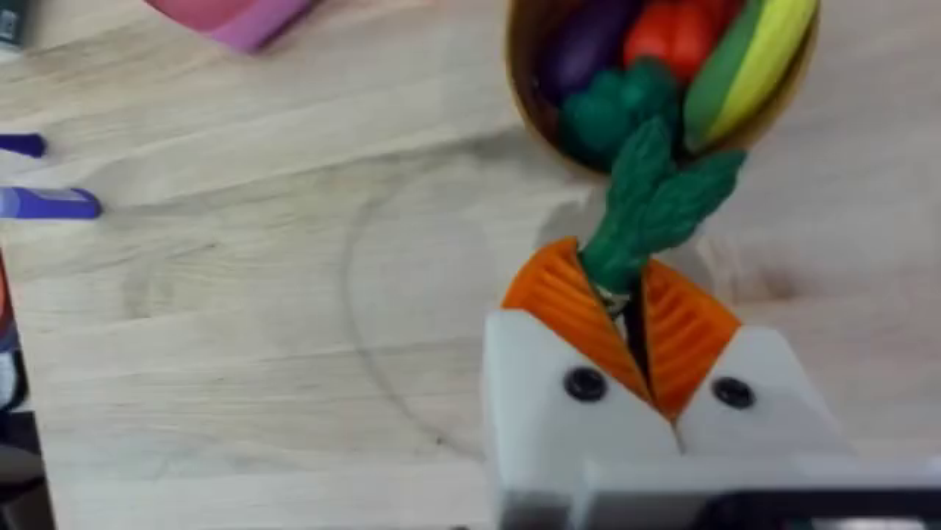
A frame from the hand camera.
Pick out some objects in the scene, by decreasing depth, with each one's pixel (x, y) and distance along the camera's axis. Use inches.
1. purple marker: [66, 206]; 16.9 in
2. purple toy eggplant: [588, 41]; 11.4 in
3. brown bowl: [530, 22]; 11.3 in
4. red toy tomato: [681, 34]; 10.4 in

